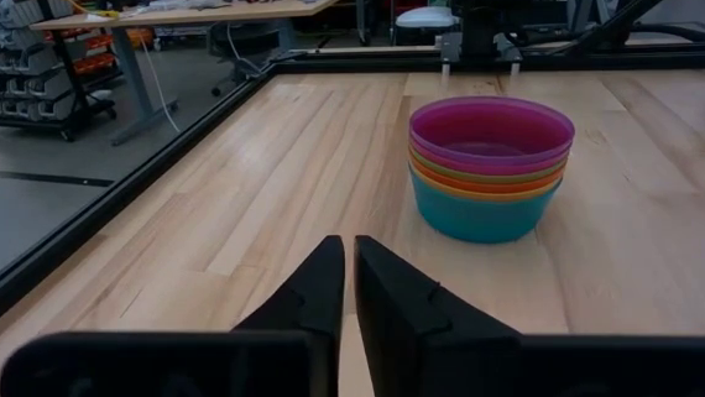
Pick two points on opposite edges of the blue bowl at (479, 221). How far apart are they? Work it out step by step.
True size ≈ 9.5 cm
Edges: (417, 204), (542, 215)
Size in the image = sqrt((542 - 417)^2 + (215 - 204)^2) = 125 px
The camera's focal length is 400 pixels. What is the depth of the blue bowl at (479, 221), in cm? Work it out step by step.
Distance = focal length * true size / size in the image = 400 * 9.5 / 125 = 30.4 cm
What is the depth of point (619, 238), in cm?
29.8
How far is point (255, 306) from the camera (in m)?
0.283
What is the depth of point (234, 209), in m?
0.393
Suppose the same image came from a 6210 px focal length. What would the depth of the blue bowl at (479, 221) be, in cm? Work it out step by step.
Distance = focal length * true size / size in the image = 6210 * 9.5 / 125 = 472.0 cm
